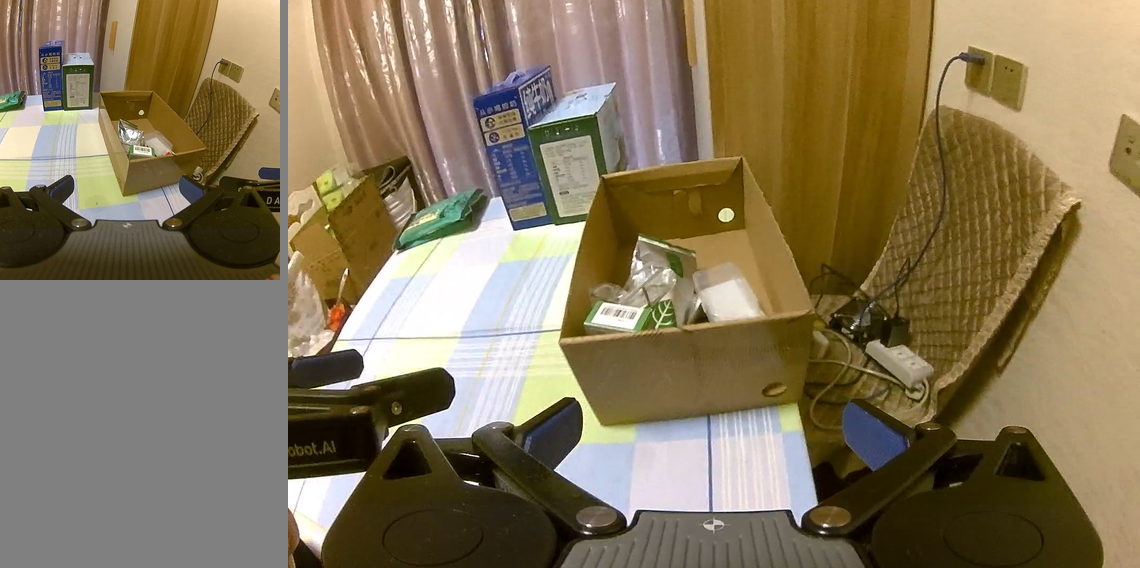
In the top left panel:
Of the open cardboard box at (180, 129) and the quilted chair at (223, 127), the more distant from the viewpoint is the quilted chair.
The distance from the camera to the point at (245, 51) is 61 centimeters.
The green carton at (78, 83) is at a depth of 58 centimeters.
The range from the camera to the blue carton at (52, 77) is 53 centimeters.
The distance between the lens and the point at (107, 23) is 112 centimeters.
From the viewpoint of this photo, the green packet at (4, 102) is 52 centimeters away.
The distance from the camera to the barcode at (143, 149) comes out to 36 centimeters.
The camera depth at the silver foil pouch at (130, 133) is 48 centimeters.
